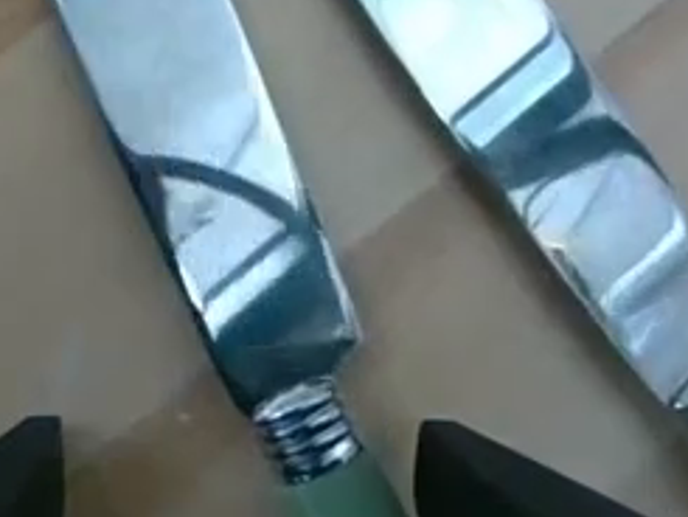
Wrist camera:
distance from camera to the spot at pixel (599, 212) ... 4 in
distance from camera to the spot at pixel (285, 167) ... 4 in
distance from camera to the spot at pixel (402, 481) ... 4 in
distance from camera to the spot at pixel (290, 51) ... 4 in
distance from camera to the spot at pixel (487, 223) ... 4 in
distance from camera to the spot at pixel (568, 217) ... 4 in
